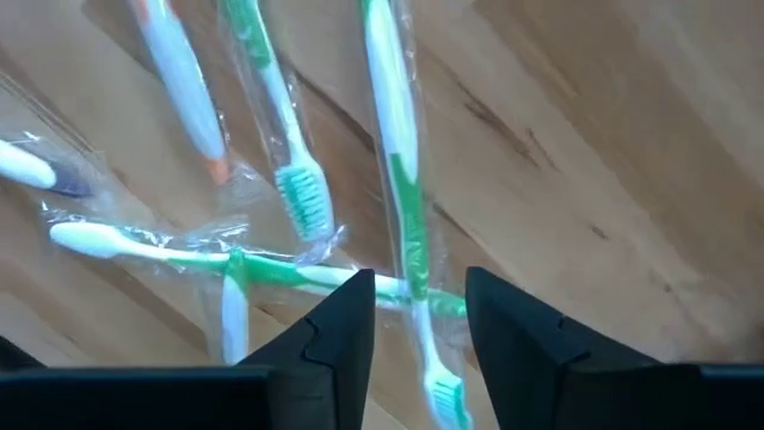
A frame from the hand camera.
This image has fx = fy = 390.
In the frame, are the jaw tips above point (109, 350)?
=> yes
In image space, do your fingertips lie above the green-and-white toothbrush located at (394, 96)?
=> no
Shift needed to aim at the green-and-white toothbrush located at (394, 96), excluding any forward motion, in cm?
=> left: 0.9 and up: 4.7
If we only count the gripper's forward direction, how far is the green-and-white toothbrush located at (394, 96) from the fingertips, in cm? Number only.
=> 3.7
